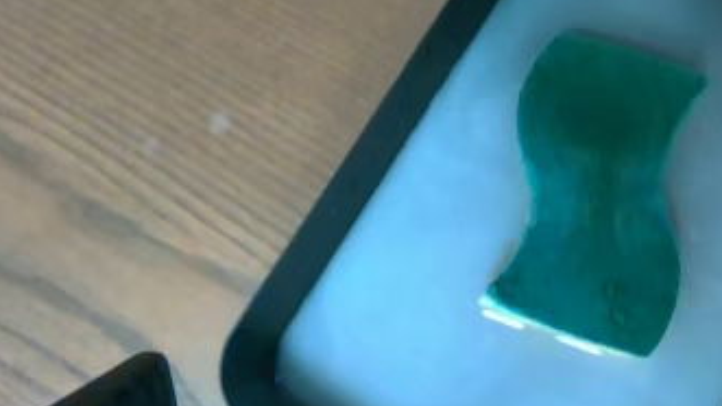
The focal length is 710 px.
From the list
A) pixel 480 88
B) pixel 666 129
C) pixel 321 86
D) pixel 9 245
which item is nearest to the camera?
pixel 666 129

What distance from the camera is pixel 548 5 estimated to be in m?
0.299

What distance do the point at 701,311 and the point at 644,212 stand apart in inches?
1.99

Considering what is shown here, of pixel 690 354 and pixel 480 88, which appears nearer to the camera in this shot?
pixel 690 354

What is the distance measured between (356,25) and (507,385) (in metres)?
0.170

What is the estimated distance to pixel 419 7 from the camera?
31.7 cm

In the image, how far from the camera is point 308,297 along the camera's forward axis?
1.008 ft

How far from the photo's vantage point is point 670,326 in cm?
27.4

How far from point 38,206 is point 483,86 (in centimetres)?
21.1

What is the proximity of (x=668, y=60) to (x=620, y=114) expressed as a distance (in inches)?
1.88

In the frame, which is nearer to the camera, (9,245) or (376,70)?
(376,70)

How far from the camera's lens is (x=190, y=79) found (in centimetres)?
33.8

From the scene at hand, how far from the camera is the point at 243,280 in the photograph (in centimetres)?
32.0

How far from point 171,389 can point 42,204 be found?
0.892ft

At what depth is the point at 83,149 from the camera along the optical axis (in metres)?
0.346

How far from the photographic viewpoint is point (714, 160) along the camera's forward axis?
276mm

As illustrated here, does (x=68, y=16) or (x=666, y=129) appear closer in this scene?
(x=666, y=129)

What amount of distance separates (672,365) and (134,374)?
239 millimetres

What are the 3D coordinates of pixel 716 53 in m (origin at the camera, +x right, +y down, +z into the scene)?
(0.151, -0.063, 0.280)

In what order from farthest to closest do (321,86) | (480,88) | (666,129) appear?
(321,86) → (480,88) → (666,129)

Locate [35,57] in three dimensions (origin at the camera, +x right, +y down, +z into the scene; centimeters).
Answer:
(-15.5, -7.1, 35.8)

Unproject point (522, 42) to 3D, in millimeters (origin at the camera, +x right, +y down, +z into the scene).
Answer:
(71, -70, 300)

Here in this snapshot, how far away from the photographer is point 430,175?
0.302 metres
